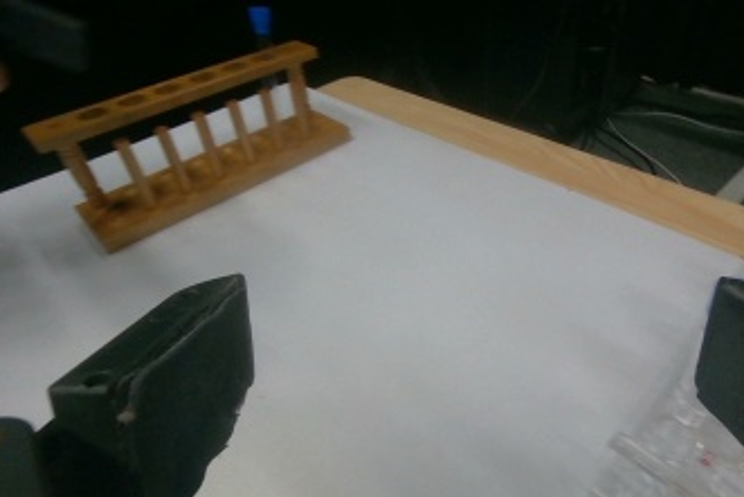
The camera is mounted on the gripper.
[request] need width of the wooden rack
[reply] 10.5 cm
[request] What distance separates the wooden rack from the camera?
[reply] 39.6 cm
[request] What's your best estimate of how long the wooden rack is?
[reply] 20.7 cm
